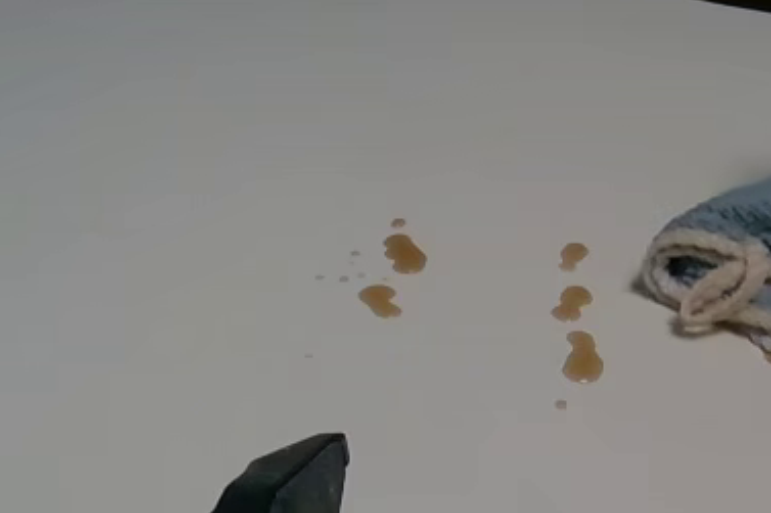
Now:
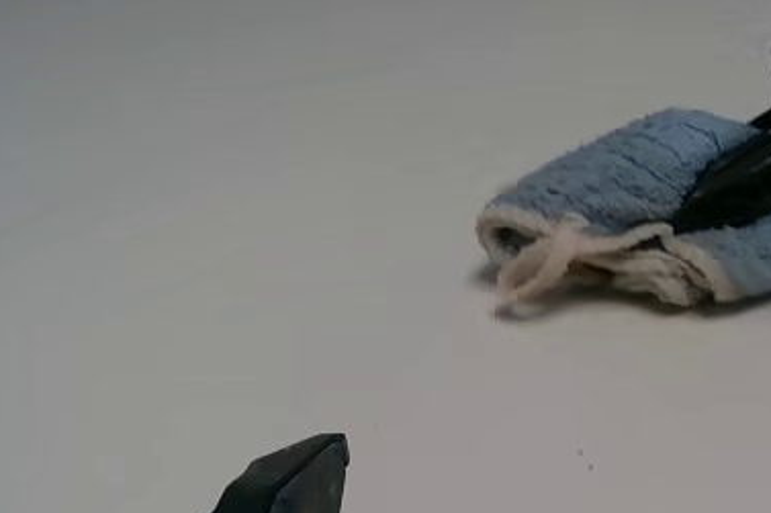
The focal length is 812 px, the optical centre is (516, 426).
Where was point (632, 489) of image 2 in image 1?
[477, 500]
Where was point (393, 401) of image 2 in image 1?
[208, 414]
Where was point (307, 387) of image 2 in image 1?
[104, 400]
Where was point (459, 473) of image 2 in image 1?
hidden
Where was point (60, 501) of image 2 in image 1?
out of view
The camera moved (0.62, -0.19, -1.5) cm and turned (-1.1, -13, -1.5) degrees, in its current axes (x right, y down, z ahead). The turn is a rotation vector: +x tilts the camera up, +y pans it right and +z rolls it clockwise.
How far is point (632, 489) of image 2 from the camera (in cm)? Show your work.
Same point in image 1: (477, 500)
Lens distortion: small
With the camera's turn undone = (477, 500) rotated by (1.1, 13, 1.5) degrees = (661, 487)
Parallax in x = 661 - 632 = 29 px
Pixels from centre = 661 - 516 = 145 px
Depth = (focal length * move right - pixels from centre * move ahead) / parallax = (812 * 0.62 - 145 * (-1.5)) / 29 = (503.44 - (-217.5)) / 29 = 720.94 / 29 = 24.9 cm
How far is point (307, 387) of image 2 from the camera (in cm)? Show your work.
Same point in image 1: (104, 400)
Lens distortion: small
With the camera's turn undone = (104, 400) rotated by (1.1, 13, 1.5) degrees = (316, 379)
Parallax in x = 316 - 307 = 9 px, too small to triangulate
Estimated depth ~ 29.6 cm
